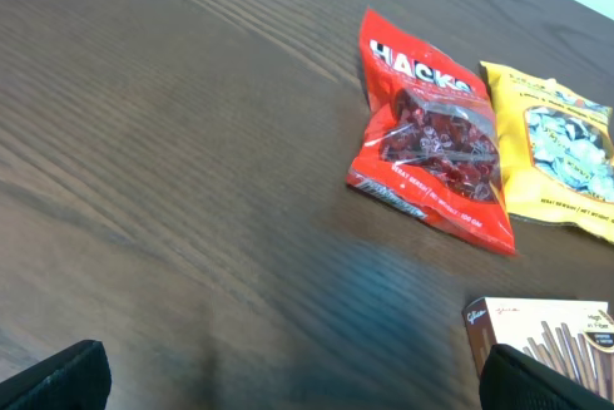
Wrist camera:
Input: Nudging the yellow packet at (560, 164) so it sits nearer the image's vertical centre line means moving it which way, left or right? Return JSON.
Output: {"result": "left"}
Input: Scanning the photo from left to right, which object comes up first: the red packet at (424, 164) or the yellow packet at (560, 164)? Return JSON.
Output: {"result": "the red packet"}
